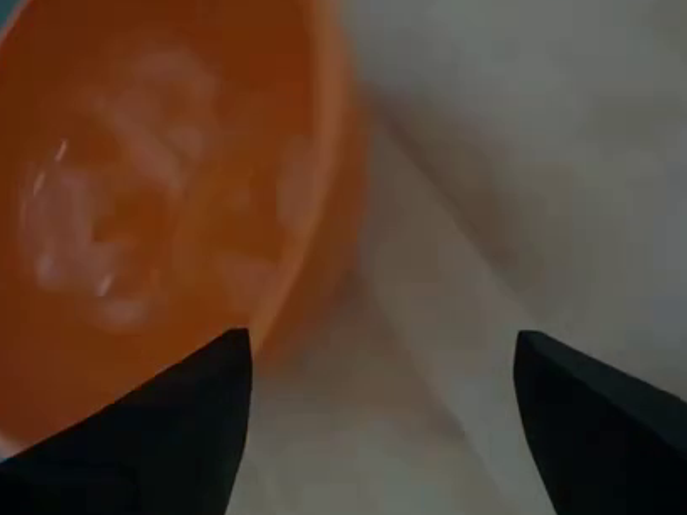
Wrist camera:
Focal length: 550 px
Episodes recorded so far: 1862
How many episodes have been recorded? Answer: 1862 episodes.
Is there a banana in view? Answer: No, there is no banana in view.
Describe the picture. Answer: A blurry close-up shows a shiny orange bowl at the left on a pale surface, with two dark gripper fingers at the bottom.
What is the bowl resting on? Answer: A pale, light-coloured surface.
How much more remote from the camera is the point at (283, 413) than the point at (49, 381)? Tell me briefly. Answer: The point at (283, 413) sits 3.4 cm further back.
